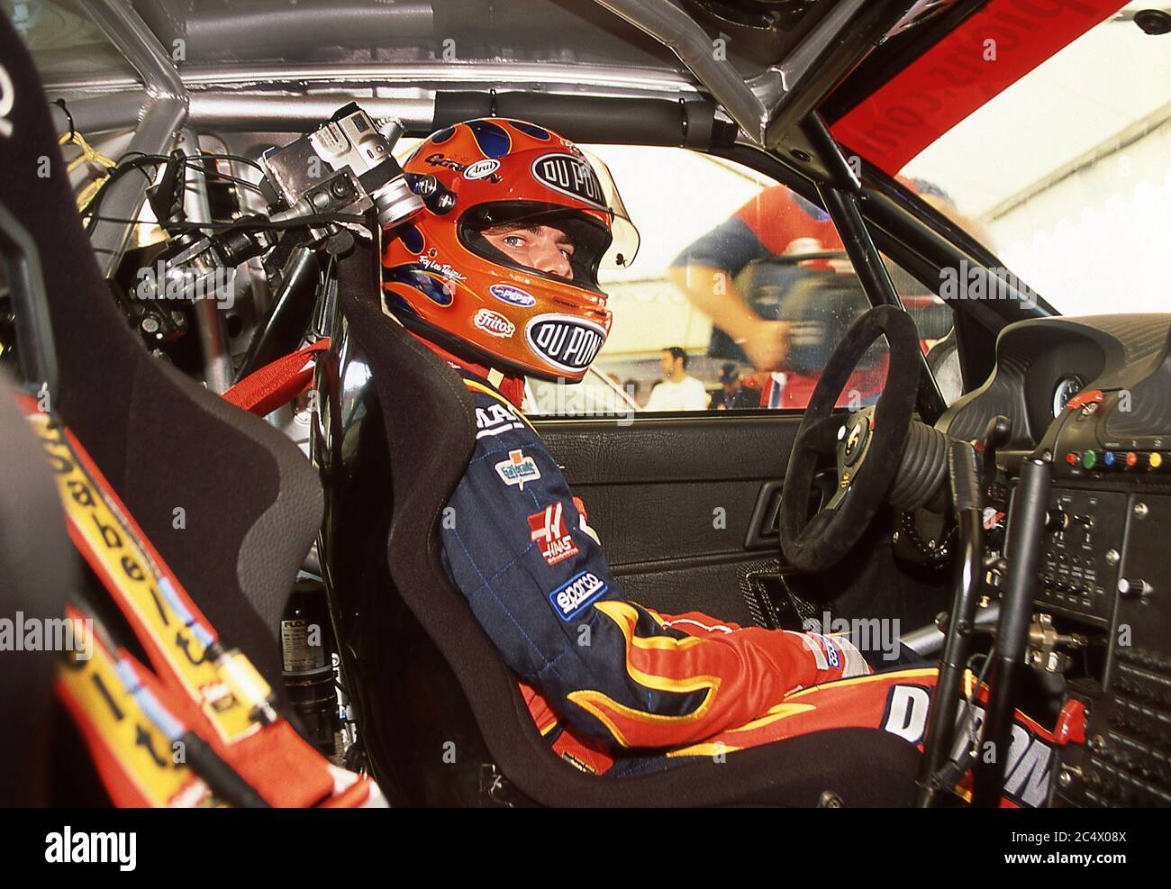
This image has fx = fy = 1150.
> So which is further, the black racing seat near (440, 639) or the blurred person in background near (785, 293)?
blurred person in background
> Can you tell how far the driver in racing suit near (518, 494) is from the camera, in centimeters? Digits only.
117.6
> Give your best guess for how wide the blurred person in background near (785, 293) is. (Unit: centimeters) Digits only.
56.2
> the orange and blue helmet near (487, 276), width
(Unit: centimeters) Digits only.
30.0
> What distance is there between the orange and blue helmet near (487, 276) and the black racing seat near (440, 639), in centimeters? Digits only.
45.3
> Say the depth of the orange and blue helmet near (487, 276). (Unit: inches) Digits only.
52.7
